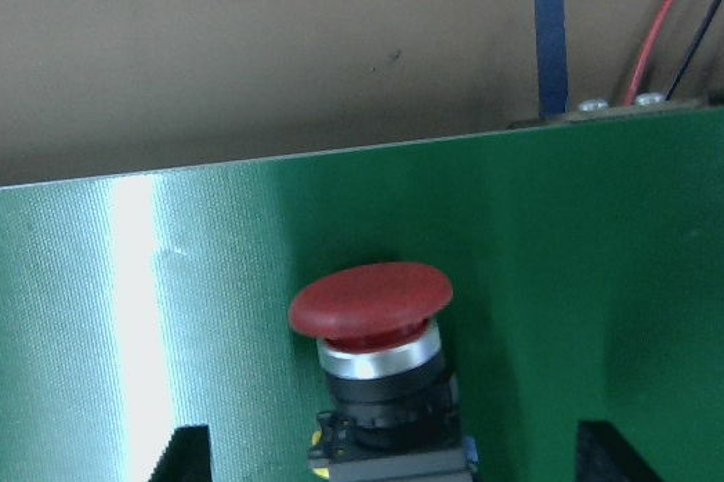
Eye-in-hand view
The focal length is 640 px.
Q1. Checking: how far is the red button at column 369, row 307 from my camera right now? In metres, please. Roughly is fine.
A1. 0.16

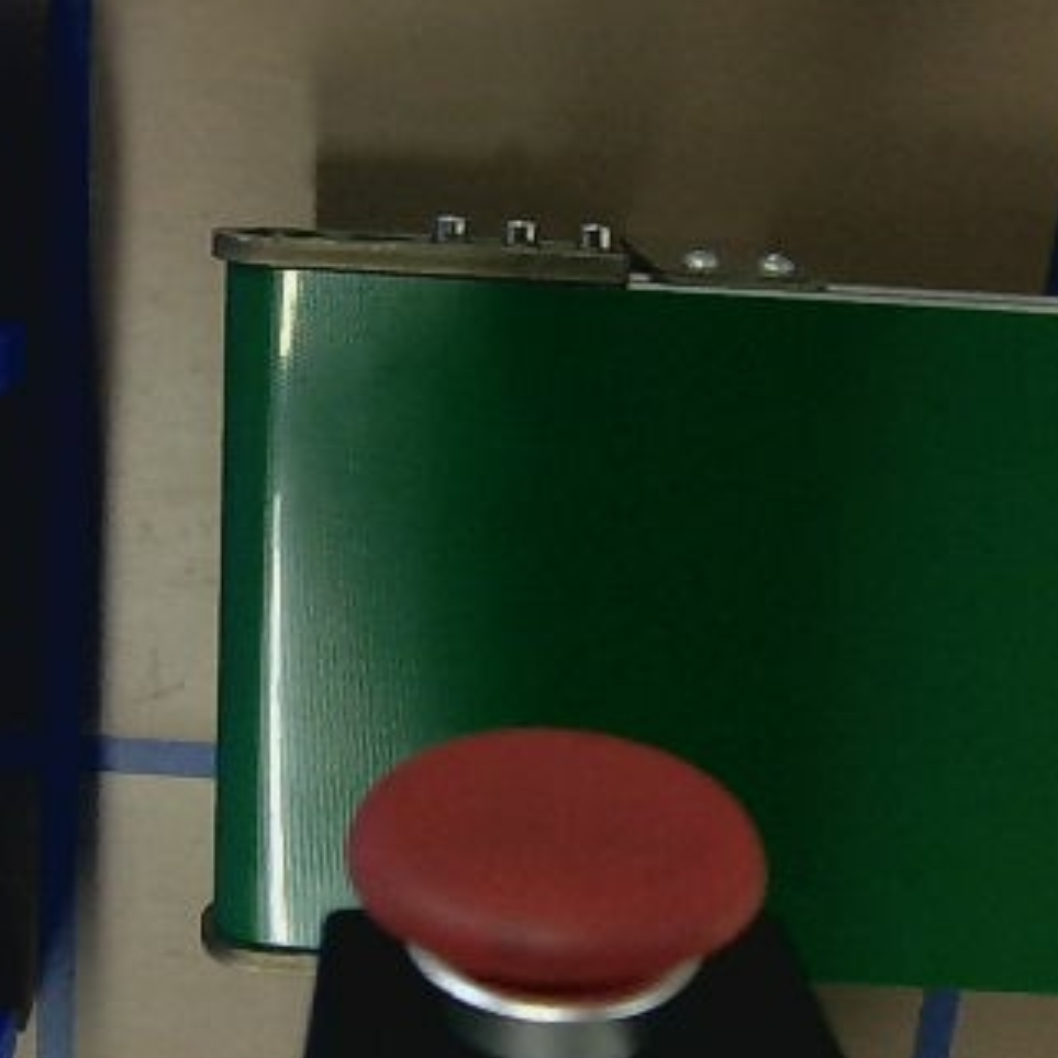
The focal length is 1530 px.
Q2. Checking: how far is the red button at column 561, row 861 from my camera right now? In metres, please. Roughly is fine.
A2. 0.14

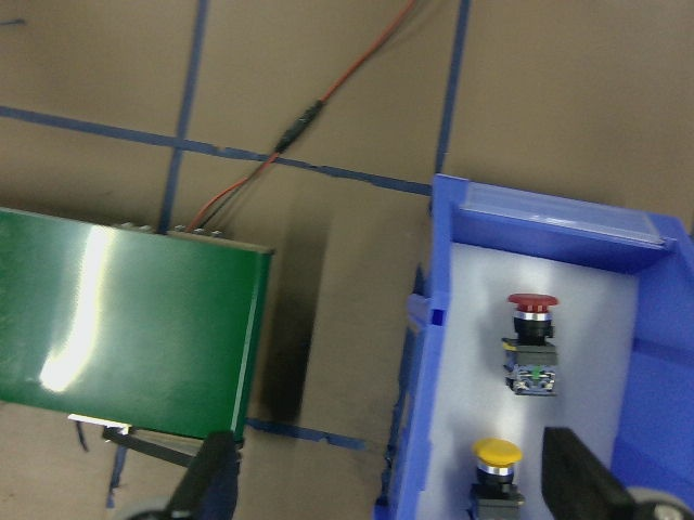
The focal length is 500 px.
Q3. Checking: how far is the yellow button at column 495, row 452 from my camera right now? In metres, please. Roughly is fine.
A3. 0.40

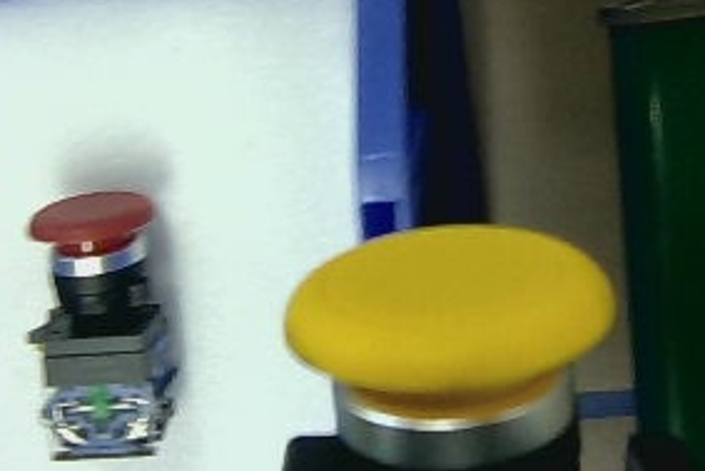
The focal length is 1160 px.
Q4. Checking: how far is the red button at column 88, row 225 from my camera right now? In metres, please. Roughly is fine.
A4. 0.34

